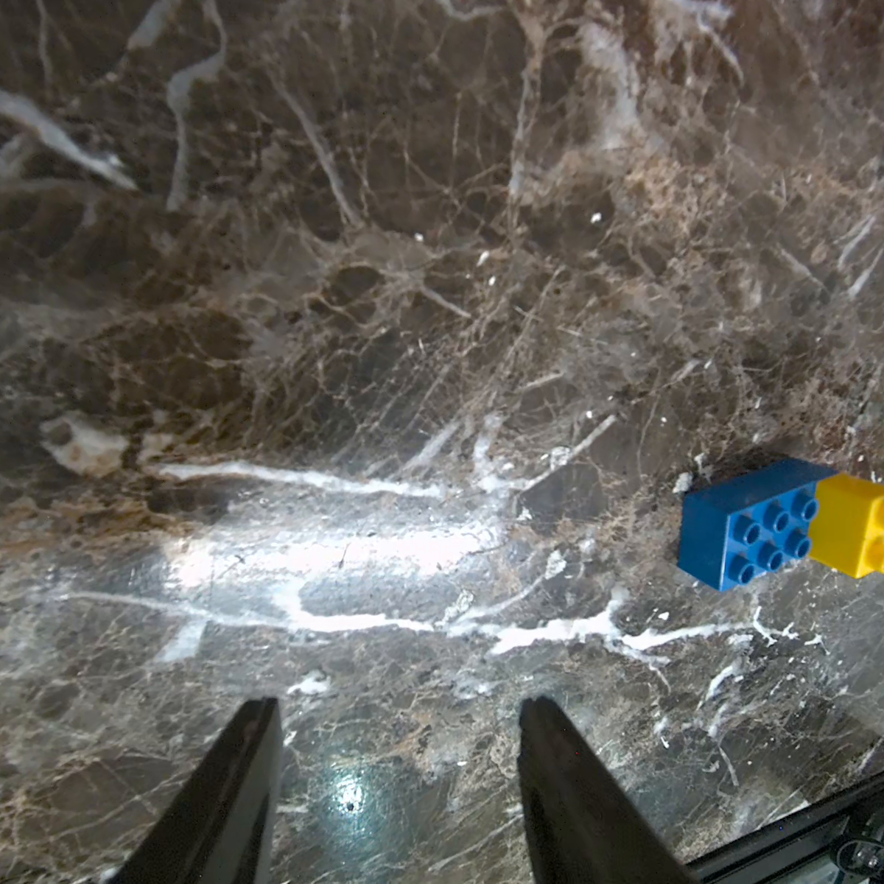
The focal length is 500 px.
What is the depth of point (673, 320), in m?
0.171
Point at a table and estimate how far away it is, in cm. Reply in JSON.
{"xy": [231, 307], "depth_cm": 11.8}
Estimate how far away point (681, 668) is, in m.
0.229
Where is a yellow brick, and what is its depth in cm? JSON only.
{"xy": [852, 535], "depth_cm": 18.7}
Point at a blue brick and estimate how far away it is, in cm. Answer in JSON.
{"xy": [745, 529], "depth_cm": 18.0}
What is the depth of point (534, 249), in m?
0.144
